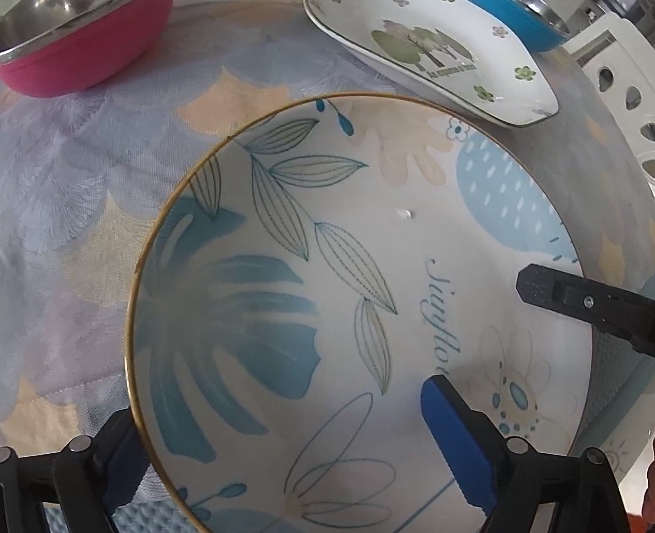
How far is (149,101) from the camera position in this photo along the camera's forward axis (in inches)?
4.67

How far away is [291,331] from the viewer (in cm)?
10.2

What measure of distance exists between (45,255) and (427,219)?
15.7 centimetres

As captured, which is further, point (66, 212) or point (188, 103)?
point (188, 103)

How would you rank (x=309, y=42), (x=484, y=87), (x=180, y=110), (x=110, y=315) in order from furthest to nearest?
(x=484, y=87)
(x=309, y=42)
(x=180, y=110)
(x=110, y=315)

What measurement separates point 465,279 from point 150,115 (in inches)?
6.09

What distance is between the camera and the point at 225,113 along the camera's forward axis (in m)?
0.124

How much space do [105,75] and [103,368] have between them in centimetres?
14.5

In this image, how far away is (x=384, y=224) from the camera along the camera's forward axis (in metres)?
0.117

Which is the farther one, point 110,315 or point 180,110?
point 180,110

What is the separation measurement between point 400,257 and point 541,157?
149mm

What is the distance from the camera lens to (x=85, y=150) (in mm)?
106

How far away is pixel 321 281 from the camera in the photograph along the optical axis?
10.9 cm

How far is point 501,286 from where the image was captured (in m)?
0.123

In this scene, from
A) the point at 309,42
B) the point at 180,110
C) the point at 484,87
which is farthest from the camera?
the point at 484,87

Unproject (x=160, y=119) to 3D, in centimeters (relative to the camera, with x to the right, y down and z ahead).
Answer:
(-7.2, -6.7, 11.7)

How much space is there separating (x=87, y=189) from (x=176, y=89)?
63 mm

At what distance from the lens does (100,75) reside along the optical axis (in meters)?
0.111

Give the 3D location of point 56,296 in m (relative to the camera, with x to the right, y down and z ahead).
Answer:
(-0.104, 0.009, 0.089)

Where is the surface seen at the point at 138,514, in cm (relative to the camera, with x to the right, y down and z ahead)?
(-6.4, 8.6, 7.0)

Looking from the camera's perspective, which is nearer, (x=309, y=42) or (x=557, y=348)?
(x=557, y=348)

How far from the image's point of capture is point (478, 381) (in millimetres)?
111

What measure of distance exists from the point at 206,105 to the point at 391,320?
0.397ft
